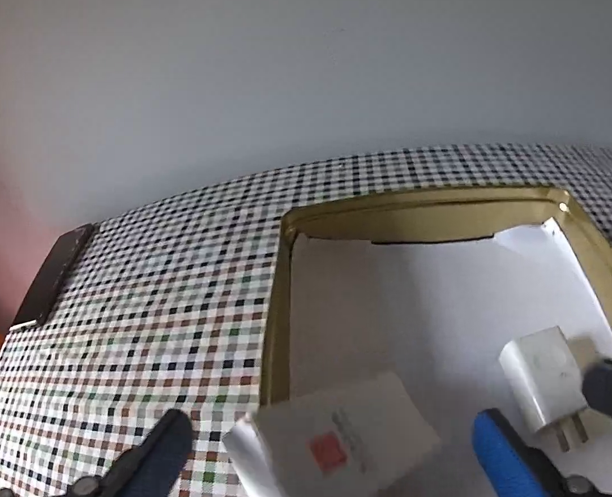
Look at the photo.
### Given 20 cm, is the surface at x=303, y=438 nearer the camera than that?
(a) Yes
(b) No
a

### Given 10 cm, is the surface at x=166, y=389 nearer the camera than that?
(a) Yes
(b) No
b

### Given 50 cm, is the surface at x=369, y=218 nearer the camera than that?
(a) No
(b) Yes
b

### Given 40 cm, is the surface at x=518, y=206 nearer the camera than that?
(a) Yes
(b) No
a

### Given 60 cm, is the surface at x=180, y=300 nearer the camera than that?
(a) Yes
(b) No
a

### Given 30 cm, is the surface at x=78, y=382 nearer the camera than that?
(a) Yes
(b) No
a

### Can you tell how far the surface at x=231, y=202 is from the camera?
(a) 34.4 cm
(b) 58.3 cm
a

### Estimate, in the real 3D scene, the distance from the surface at x=231, y=202 to the surface at x=180, y=300.
(a) 12.7 cm
(b) 24.0 cm
a

